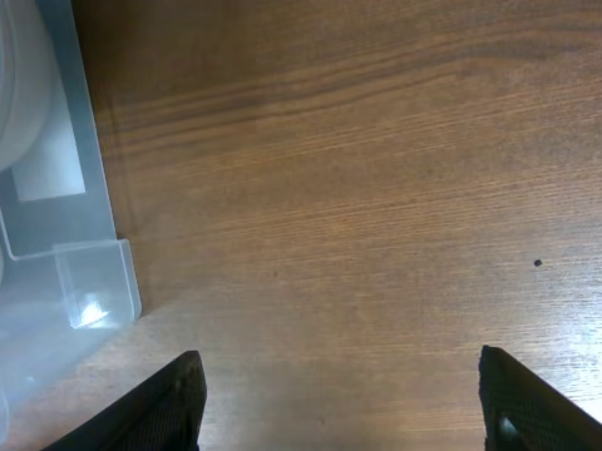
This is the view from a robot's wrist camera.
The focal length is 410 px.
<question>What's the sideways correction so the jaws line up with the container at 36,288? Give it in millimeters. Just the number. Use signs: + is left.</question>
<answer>257</answer>
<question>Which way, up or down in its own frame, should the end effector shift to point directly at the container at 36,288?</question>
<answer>down</answer>
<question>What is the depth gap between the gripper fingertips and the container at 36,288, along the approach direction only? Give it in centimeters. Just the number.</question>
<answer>22.0</answer>
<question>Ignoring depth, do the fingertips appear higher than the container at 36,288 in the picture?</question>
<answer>no</answer>
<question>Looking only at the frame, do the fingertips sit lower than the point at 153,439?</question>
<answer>no</answer>
